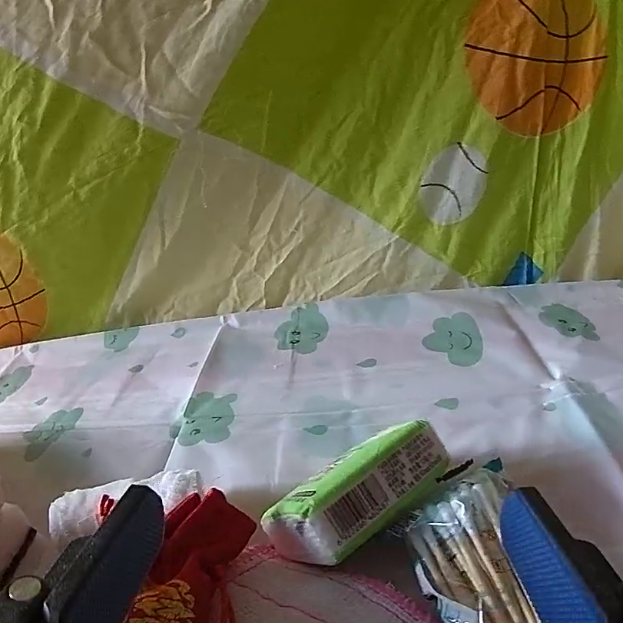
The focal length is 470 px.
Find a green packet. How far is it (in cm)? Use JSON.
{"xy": [391, 472], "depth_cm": 17.3}
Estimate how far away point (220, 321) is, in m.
0.415
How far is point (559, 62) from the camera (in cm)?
30.2
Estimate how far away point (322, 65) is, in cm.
31.7
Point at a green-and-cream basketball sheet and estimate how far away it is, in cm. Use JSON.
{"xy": [71, 84], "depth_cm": 29.0}
